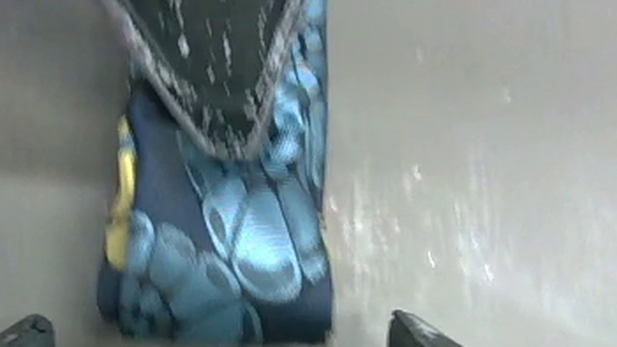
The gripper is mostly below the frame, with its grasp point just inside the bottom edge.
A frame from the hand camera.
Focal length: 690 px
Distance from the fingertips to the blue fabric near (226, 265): 0.022 meters.
